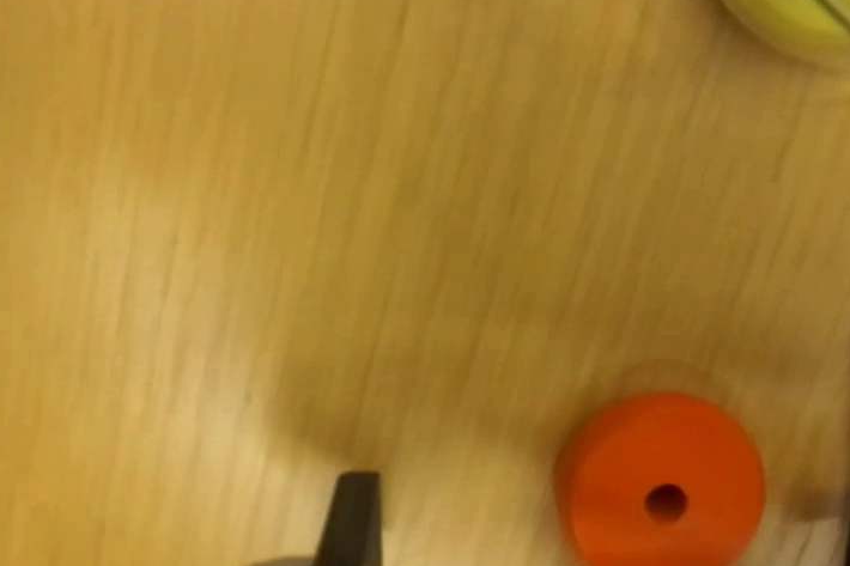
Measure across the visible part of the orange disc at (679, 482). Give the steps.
Real size ≈ 3.6 cm
Endpoints: (571, 536), (754, 445)
Size in pixels = √((754 - 571)² + (536 - 445)²) = 204 px
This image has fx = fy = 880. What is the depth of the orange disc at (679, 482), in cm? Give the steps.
Depth = focal length · real size / size in pixels = 880 · 3.6 / 204 = 15.5 cm
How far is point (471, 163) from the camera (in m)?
0.15
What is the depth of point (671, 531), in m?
0.16
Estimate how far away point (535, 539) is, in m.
0.17
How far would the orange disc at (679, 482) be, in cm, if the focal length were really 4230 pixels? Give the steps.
Depth = focal length · real size / size in pixels = 4230 · 3.6 / 204 = 74.6 cm
